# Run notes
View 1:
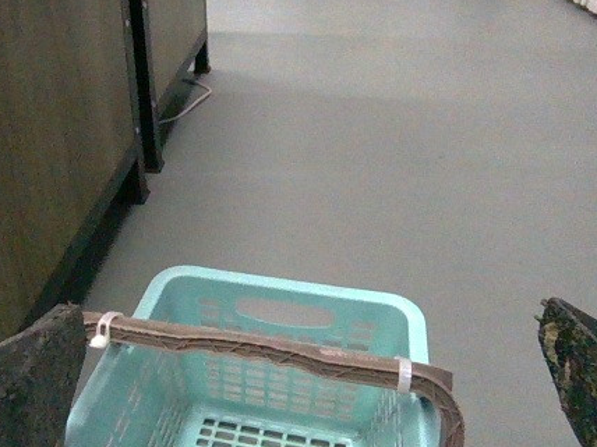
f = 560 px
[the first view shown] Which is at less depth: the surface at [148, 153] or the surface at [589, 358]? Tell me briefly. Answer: Should be the surface at [589, 358].
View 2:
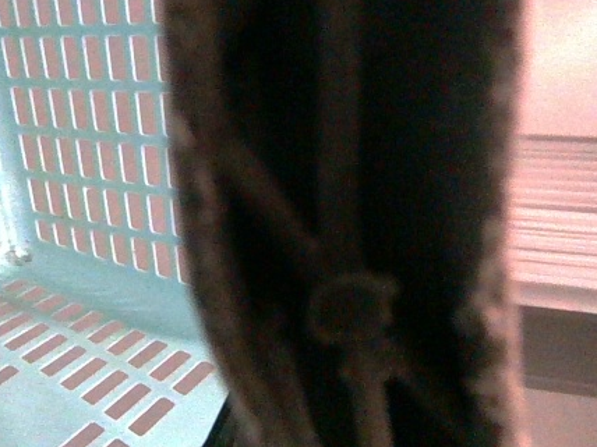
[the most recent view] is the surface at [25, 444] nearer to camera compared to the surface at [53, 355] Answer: yes
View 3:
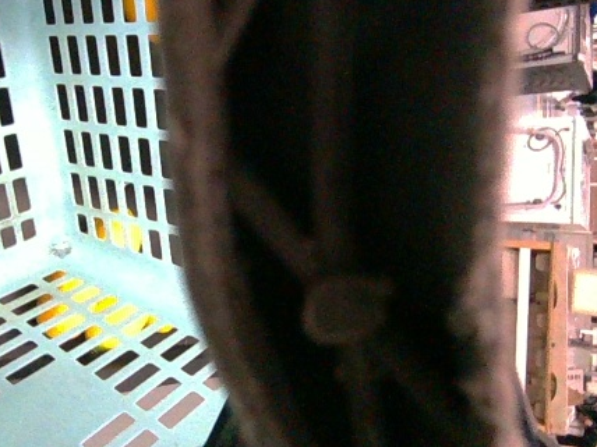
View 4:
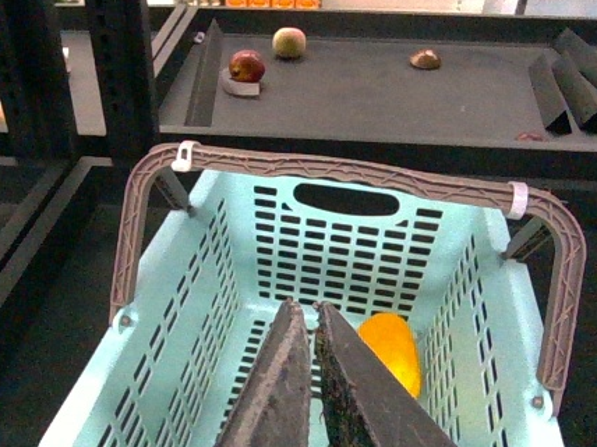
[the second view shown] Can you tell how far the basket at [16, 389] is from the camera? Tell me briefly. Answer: The camera is 245 mm from the basket at [16, 389].
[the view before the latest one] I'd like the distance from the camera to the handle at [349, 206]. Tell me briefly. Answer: The camera is 66 mm from the handle at [349, 206].
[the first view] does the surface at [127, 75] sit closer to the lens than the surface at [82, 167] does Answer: no
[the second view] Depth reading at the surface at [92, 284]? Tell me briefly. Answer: Roughly 301 mm.
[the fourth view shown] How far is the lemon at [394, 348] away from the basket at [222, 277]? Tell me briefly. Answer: I'd say 182 mm.
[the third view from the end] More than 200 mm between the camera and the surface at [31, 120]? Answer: yes
